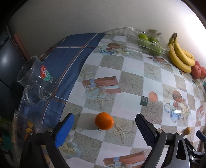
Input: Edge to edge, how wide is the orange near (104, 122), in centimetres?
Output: 3 cm
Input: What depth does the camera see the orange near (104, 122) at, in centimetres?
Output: 13 cm
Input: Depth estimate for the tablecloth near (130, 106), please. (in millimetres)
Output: 175 mm
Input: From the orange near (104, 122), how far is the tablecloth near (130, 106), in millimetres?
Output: 76 mm
